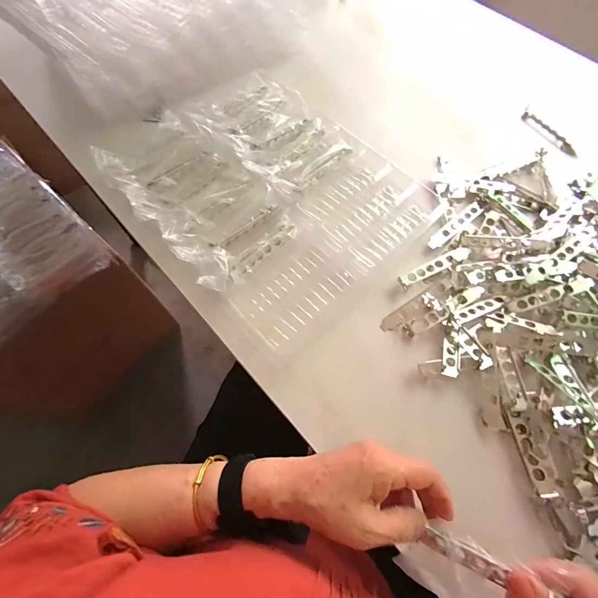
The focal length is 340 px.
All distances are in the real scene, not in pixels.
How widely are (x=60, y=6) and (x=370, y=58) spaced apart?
53.6 cm

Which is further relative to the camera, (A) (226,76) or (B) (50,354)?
(B) (50,354)

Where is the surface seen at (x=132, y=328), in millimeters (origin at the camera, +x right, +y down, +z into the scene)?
(-477, 85, 961)

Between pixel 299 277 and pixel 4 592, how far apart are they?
37.8 centimetres

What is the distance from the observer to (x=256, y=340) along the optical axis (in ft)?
1.42

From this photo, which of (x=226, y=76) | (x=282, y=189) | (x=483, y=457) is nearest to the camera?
(x=483, y=457)

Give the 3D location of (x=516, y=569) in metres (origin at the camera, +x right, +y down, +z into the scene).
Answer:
(0.159, 0.198, 0.246)

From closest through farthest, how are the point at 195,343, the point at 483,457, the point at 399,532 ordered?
the point at 399,532 < the point at 483,457 < the point at 195,343

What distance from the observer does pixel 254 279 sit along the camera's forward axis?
0.46m

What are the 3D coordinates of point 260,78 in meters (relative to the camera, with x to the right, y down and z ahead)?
(-0.068, -0.388, 0.591)

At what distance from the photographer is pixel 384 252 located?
48.2 centimetres

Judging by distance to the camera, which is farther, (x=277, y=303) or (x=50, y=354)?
(x=50, y=354)

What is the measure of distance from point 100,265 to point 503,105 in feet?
2.88

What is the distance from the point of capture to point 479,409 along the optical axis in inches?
15.81

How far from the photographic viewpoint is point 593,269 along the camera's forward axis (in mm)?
450

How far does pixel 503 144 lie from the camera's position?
22.92 inches

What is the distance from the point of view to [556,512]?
1.178ft

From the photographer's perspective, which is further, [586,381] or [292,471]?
[586,381]

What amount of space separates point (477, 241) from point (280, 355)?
328 millimetres

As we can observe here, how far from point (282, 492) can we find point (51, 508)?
0.19 metres

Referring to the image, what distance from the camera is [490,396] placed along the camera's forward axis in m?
0.40

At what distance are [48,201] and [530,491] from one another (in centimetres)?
97.5

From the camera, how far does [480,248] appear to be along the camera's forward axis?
1.596 ft
